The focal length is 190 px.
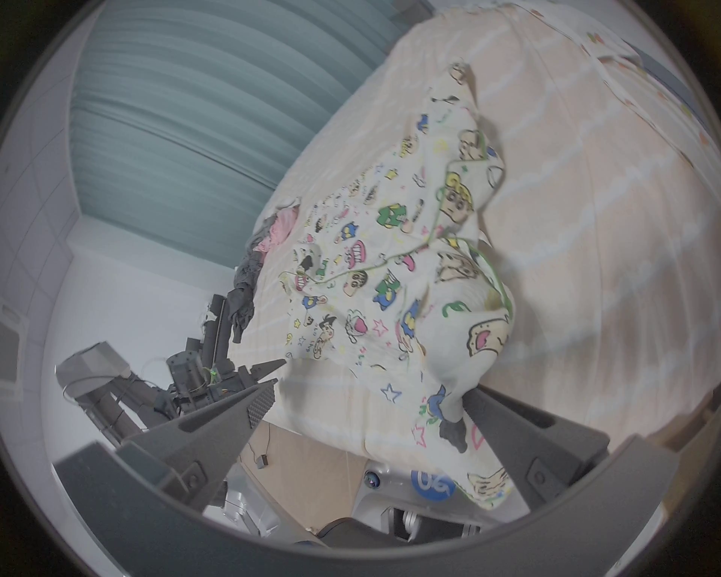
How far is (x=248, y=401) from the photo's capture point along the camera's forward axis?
0.210ft

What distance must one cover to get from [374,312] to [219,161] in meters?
1.861

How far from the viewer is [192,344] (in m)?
1.838

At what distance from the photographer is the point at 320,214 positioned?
1.623 feet

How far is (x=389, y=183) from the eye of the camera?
29.6cm

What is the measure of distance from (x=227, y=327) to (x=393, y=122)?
265.6 cm

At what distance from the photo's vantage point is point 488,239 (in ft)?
0.569

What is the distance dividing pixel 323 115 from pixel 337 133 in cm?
71.8

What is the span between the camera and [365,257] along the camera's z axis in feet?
0.970

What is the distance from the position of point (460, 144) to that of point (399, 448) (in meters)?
0.347

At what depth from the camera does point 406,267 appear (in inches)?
8.71

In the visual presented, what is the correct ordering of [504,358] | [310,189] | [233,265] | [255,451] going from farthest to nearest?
[233,265] > [255,451] > [310,189] > [504,358]

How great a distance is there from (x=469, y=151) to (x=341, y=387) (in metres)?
0.344

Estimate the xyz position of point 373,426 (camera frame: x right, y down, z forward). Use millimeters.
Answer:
(17, 175, 215)

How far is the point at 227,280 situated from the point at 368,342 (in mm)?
2864

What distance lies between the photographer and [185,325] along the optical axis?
6.244 feet

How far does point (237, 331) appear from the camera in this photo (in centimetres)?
80.9

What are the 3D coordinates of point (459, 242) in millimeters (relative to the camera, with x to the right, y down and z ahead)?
(96, -45, 173)

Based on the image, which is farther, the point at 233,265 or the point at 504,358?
the point at 233,265

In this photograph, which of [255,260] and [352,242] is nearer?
[352,242]

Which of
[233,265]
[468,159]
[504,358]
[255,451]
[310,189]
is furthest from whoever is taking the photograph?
[233,265]

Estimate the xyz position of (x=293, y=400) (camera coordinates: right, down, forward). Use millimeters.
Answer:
(-140, 234, 361)

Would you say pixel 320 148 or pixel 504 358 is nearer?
pixel 504 358
